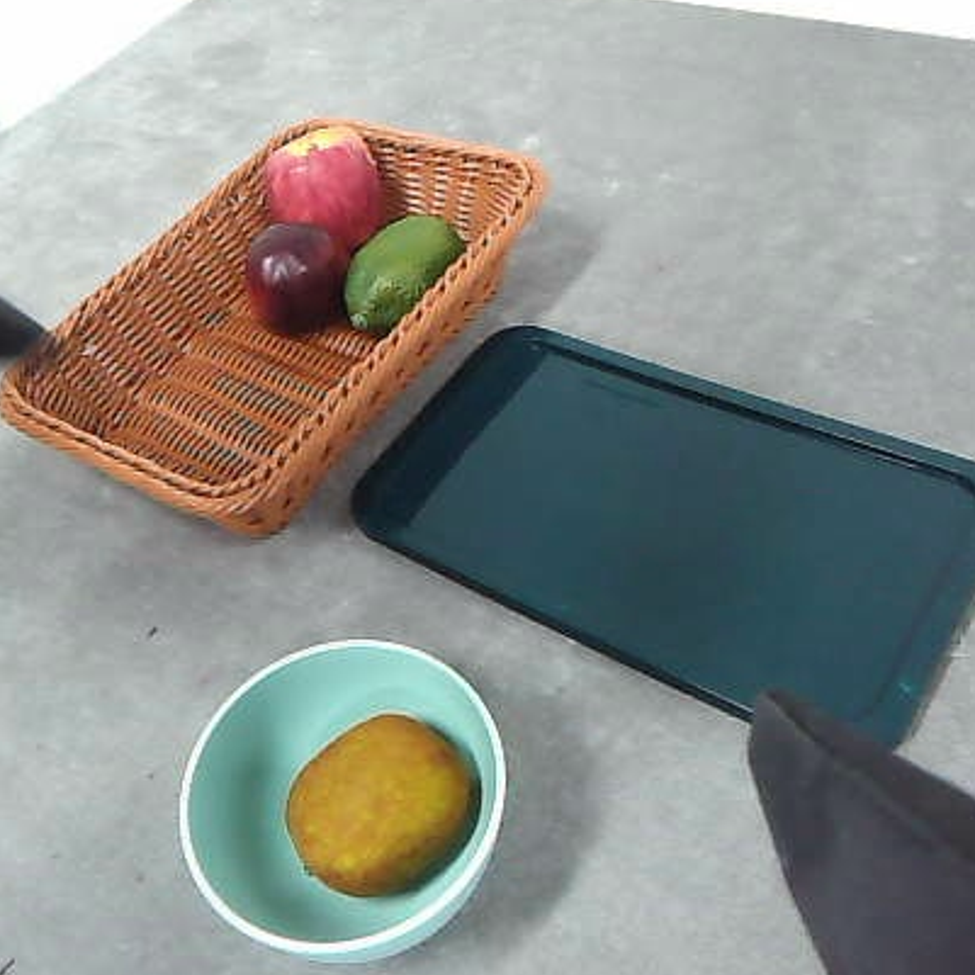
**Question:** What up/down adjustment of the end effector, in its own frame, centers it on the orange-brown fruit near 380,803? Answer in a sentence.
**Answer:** In gripper coordinates, the vertical correction needed to align with the orange-brown fruit near 380,803 is 188 mm down.

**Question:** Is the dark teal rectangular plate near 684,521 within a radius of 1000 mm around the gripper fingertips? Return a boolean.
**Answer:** true

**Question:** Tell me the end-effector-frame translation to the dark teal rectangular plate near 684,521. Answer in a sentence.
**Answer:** The gripper should go 154 mm right, 134 mm down and 355 mm forward.

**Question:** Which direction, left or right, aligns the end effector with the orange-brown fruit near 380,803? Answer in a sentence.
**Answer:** It's right for the orange-brown fruit near 380,803.

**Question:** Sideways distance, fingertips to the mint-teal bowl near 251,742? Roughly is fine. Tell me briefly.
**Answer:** Probably 39 mm left.

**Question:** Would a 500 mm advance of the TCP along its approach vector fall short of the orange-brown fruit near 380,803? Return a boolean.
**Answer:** false

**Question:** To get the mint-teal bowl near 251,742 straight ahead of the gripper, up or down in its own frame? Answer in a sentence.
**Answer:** In the tool frame, the vertical direction toward the mint-teal bowl near 251,742 is down.

